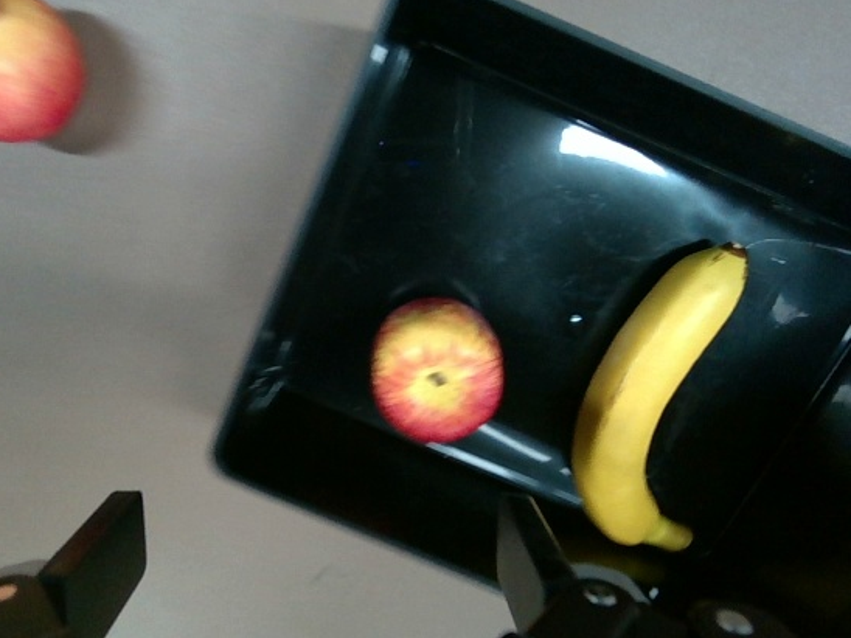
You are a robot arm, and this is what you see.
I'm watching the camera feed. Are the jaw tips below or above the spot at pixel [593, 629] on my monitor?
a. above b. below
a. above
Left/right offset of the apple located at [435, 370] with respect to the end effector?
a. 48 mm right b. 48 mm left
a. 48 mm right
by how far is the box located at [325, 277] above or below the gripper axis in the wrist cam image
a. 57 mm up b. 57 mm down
a. 57 mm up
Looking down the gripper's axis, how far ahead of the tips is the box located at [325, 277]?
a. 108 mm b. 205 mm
b. 205 mm
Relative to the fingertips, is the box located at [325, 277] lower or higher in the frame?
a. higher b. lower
a. higher
